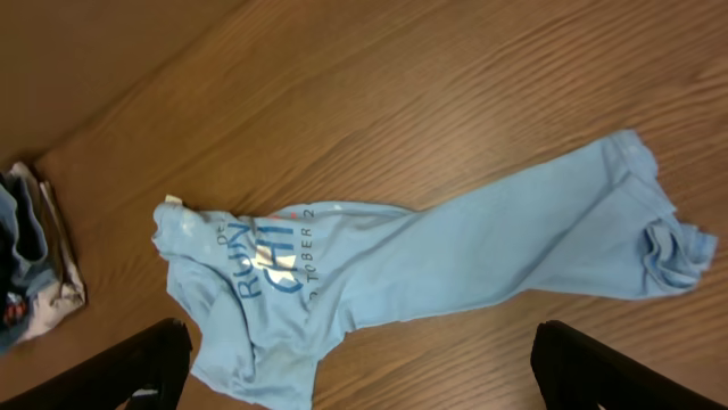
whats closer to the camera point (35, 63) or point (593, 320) point (593, 320)
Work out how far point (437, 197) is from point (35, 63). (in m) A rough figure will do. 0.55
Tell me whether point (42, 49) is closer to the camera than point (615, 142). no
